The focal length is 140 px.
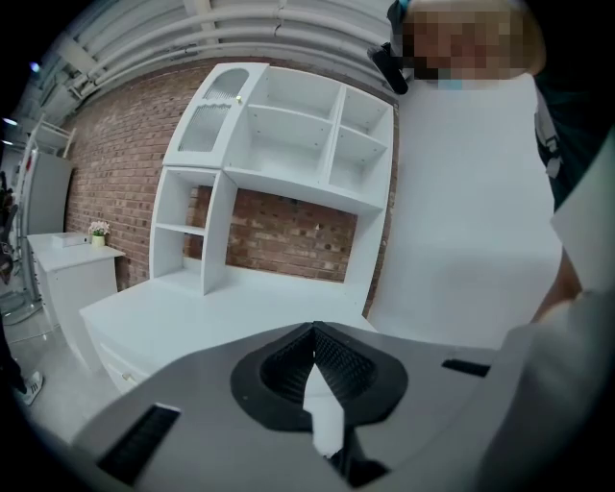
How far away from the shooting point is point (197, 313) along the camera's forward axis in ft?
1.250

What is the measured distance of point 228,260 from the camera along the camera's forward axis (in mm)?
786

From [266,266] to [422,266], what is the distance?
2.919 ft

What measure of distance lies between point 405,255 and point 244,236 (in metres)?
0.979

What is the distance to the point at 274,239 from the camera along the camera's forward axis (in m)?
0.828

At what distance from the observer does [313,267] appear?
2.926ft

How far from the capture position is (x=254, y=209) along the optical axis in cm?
78.7

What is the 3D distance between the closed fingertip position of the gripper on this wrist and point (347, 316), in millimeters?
578

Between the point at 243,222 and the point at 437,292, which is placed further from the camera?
the point at 243,222

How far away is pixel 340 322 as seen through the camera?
544 mm

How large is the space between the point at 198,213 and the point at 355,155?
96.4cm

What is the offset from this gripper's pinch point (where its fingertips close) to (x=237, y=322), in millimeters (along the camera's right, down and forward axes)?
(-245, 195, 304)

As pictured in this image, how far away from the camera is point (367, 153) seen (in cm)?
66.3

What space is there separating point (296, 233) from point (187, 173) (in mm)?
621

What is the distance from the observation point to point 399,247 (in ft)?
2.837

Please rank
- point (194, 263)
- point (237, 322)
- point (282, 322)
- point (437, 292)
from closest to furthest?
1. point (237, 322)
2. point (282, 322)
3. point (437, 292)
4. point (194, 263)

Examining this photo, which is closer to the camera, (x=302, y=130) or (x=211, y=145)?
(x=211, y=145)

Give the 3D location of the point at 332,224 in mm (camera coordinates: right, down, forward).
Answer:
(140, -138, 887)

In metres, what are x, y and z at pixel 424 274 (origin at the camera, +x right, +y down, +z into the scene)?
(0.616, 0.151, 0.662)

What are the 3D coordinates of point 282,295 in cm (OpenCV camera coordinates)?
(-13.6, 24.4, 69.3)

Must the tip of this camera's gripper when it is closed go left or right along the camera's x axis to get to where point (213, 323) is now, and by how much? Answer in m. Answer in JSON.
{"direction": "left", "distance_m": 0.306}

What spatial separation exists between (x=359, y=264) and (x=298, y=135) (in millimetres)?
742

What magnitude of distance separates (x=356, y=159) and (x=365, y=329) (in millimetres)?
869

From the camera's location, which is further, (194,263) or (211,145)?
(194,263)

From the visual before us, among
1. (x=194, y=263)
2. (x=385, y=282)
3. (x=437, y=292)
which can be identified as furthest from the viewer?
(x=385, y=282)

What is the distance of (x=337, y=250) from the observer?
0.910 metres

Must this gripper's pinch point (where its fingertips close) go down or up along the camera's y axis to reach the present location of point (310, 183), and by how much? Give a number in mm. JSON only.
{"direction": "up", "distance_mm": 298}
